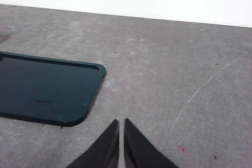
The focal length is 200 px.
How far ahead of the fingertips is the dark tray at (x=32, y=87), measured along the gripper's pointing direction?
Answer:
approx. 20.4 centimeters
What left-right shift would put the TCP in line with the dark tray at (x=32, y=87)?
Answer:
14.6 centimeters left
